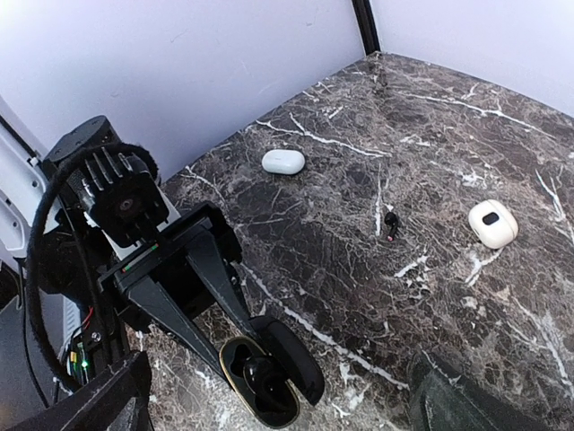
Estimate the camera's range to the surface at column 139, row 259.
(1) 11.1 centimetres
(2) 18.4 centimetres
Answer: 2
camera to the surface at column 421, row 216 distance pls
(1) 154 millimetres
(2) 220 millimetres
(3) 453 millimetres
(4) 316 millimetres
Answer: 4
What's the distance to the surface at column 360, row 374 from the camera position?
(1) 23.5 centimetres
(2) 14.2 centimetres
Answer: 1
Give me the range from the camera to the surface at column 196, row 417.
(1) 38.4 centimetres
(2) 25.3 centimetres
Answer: 2
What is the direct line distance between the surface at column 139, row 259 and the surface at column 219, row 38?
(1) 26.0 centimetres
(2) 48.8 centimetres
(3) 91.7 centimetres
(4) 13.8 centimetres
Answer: 2
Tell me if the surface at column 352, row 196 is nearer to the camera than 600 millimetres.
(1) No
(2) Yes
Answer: 2
